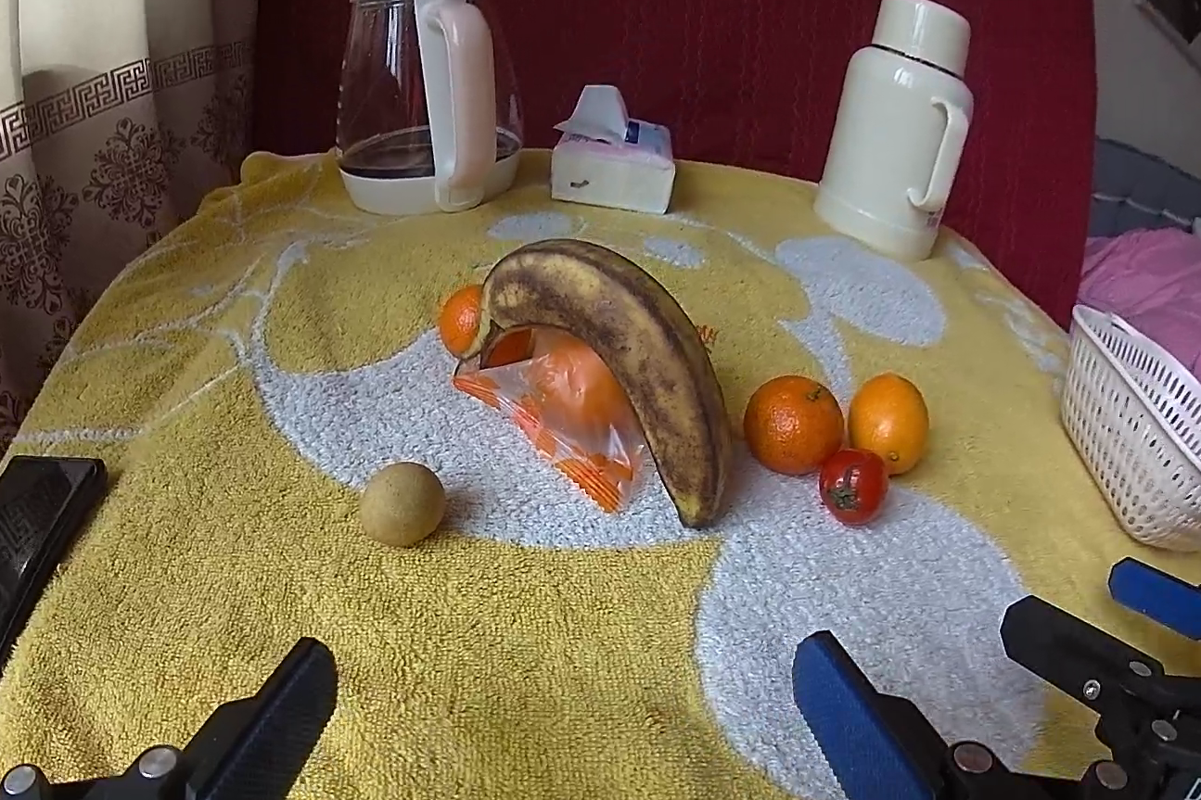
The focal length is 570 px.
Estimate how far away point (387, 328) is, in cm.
27.1
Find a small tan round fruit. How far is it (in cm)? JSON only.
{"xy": [403, 503], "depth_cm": 17.2}
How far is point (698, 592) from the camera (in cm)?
17.8
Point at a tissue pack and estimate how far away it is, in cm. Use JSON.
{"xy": [614, 163], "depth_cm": 38.2}
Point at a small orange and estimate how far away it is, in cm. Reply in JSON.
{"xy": [464, 321], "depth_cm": 23.0}
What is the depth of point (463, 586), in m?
0.174
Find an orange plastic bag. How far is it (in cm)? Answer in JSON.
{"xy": [570, 413], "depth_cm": 19.8}
